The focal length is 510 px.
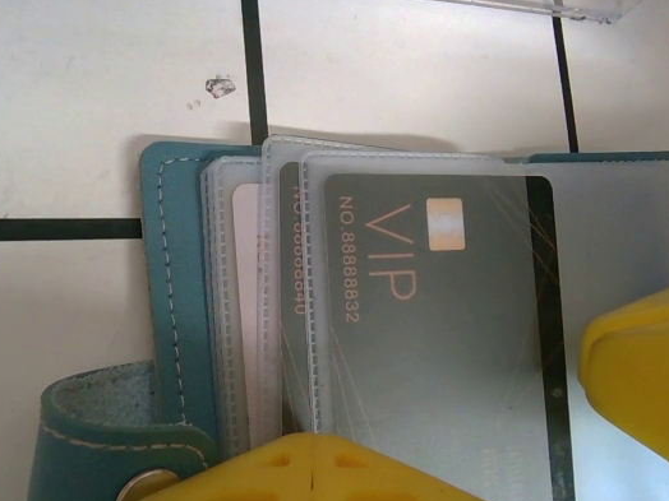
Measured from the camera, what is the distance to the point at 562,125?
0.510ft

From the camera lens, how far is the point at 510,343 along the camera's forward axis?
0.362 feet

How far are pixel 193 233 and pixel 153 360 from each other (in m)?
0.024

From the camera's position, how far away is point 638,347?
9.0 centimetres

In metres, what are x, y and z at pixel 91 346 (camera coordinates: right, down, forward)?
(-0.044, 0.017, 0.087)

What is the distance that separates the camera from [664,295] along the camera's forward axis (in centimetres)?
11.4

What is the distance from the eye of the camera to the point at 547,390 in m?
0.113

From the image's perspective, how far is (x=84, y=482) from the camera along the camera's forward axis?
66mm

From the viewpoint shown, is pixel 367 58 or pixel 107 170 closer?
pixel 107 170

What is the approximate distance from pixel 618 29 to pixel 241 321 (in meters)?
0.164

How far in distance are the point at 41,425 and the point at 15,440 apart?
0.017 metres

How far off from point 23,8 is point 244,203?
5.4cm

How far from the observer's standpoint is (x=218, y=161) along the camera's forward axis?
3.74 inches

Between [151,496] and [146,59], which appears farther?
[146,59]

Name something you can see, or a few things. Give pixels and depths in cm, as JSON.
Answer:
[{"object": "snap strap", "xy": [104, 439], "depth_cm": 6.7}, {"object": "grey VIP credit card", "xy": [435, 349], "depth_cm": 10.2}, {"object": "dark teal card holder", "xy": [174, 286], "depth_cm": 9.0}]

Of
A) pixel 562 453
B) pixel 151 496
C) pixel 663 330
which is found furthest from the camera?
pixel 562 453

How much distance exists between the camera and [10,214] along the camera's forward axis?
0.278 ft

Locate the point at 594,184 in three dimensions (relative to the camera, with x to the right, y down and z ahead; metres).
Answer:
(0.063, -0.016, 0.127)
